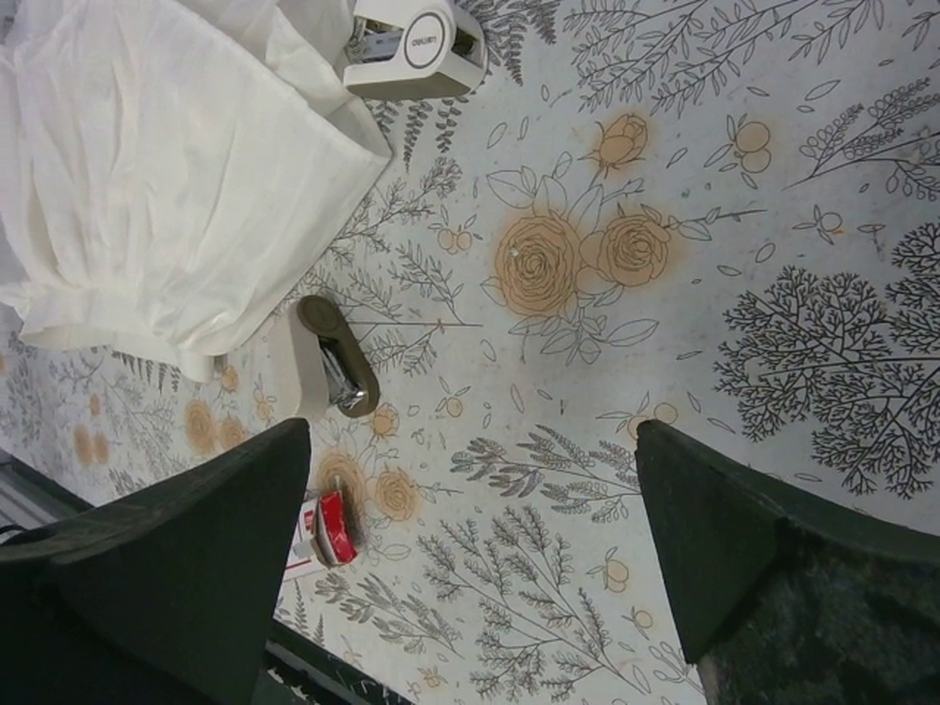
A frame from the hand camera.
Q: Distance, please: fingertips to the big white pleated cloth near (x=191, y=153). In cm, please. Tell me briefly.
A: About 24.9 centimeters.
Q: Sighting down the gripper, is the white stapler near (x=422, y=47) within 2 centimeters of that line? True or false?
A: false
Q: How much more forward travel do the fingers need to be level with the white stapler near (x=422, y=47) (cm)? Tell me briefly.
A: Around 15.5 centimeters to go.
